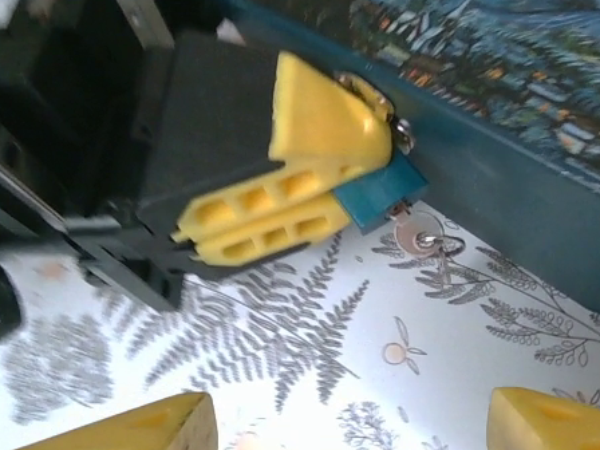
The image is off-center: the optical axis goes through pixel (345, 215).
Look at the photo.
Input: What is the vector from the point where the gripper's fingertips close together to the small blue padlock? Camera axes: x right, y up, z backward. Unit: inches.
Output: [0.4, 1.6, -2.2]
Input: Express the key's location in a fingertip-centered frame whose axes match the camera (x right, y up, z backward). Units: inches.
Output: [1.1, 1.1, -4.5]
